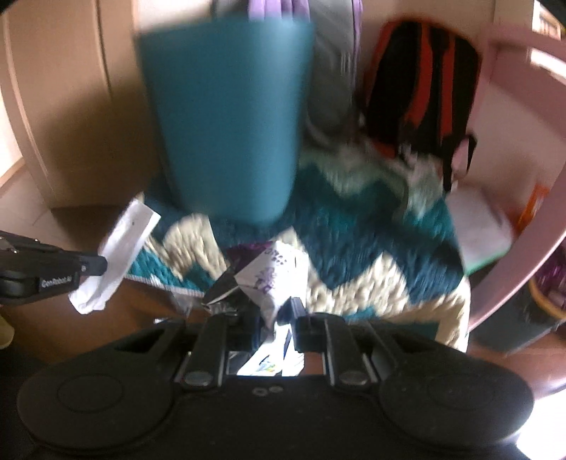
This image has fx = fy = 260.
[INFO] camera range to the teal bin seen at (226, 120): 26 centimeters
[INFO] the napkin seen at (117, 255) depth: 24 centimeters
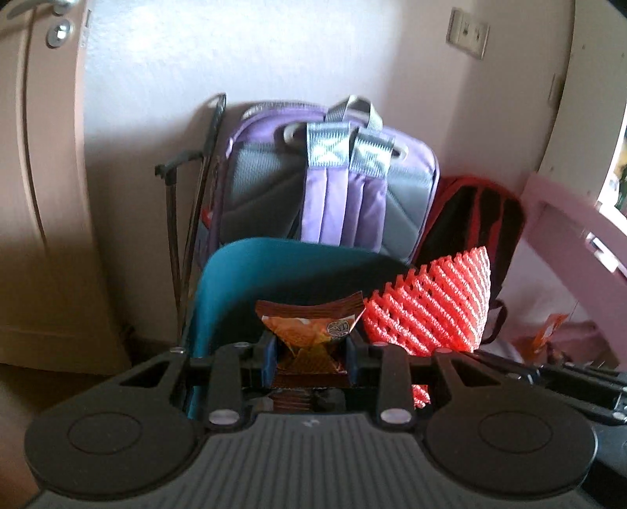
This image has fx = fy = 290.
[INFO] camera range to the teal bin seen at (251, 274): 31 centimeters
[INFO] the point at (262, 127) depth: 30 centimeters
